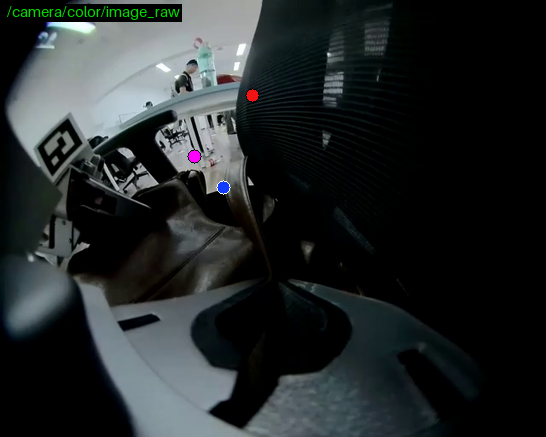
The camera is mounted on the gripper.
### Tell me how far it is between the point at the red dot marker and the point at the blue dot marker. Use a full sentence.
Going straight from the point at the red dot marker to the point at the blue dot marker covers 1.16 meters.

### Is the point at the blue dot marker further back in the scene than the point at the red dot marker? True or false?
true

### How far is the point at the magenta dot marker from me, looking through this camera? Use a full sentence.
The distance from the camera to the point at the magenta dot marker comes out to 2.09 meters.

